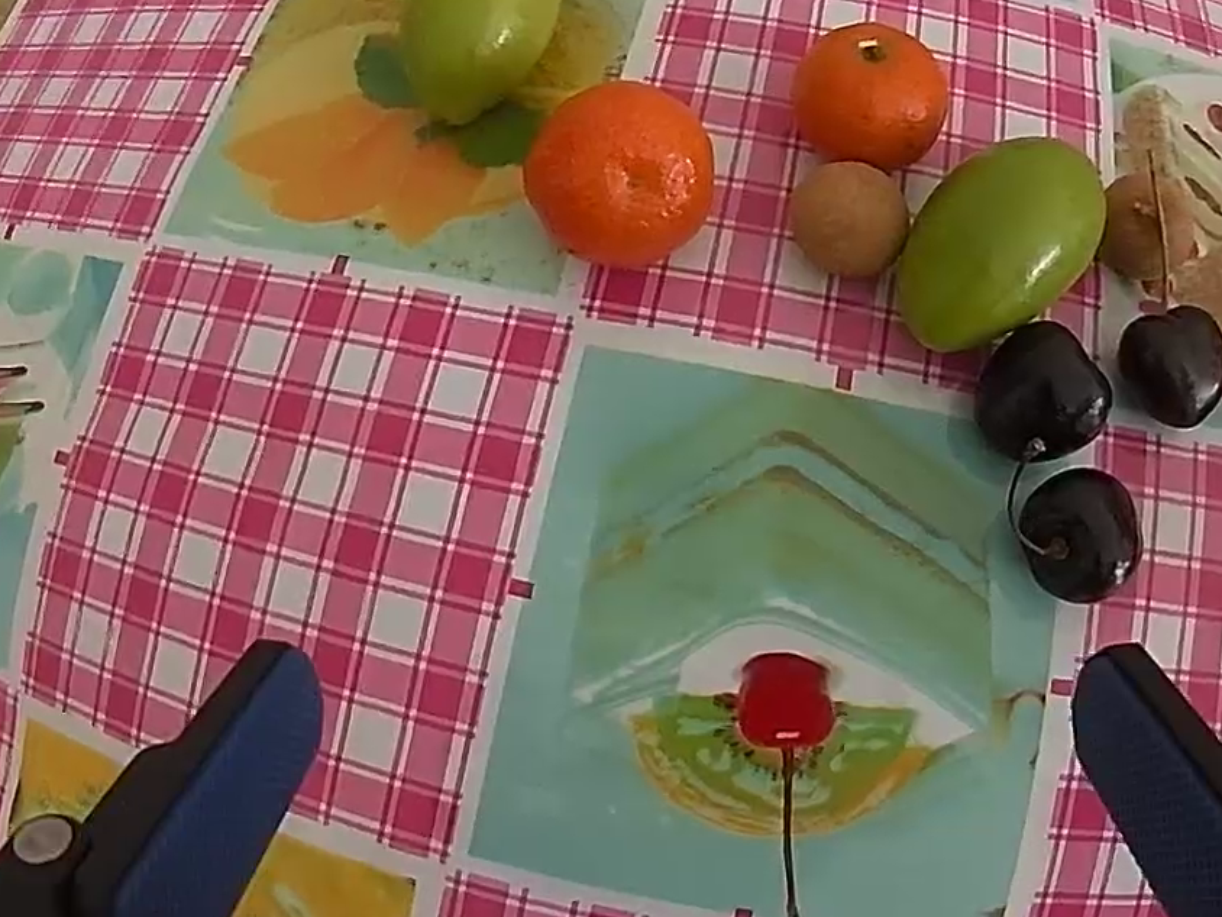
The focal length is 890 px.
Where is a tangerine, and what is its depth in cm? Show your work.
Position in the image: (620, 161)
Edges: (546, 228), (698, 120)
Apparent size = √((698 − 546)² + (228 − 120)²) = 186 px
Actual size ≈ 3.9 cm
Distance from the camera = focal length × actual size ÷ apparent size = 890 × 3.9 ÷ 186 = 18.7 cm
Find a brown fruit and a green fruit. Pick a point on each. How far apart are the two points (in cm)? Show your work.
Brown fruit: pixel (844, 207), depth ≈ 18.3 cm
Green fruit: pixel (1005, 233), depth ≈ 17.0 cm
Gap across the image ≈ 3.2 cm
Depth gap = 18.3 − 17.0 = 1.3 cm
Total distance = √(gap across the image² + depth gap²) = √(3.2² + 1.3²) = 3.5 cm
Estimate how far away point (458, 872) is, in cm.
15.9
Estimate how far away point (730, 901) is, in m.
0.158
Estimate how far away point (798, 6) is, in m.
0.225
